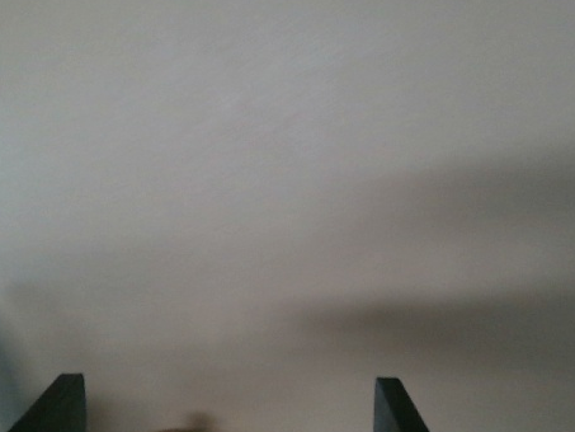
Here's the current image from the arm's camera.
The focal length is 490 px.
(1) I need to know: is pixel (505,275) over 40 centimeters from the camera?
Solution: No.
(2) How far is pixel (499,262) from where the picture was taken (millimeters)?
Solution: 228 millimeters or so.
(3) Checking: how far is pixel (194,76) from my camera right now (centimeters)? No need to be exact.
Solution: The depth is 25 centimeters.
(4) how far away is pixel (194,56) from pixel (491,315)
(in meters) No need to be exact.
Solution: 0.19 meters or so.
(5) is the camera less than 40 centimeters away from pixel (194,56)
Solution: Yes.
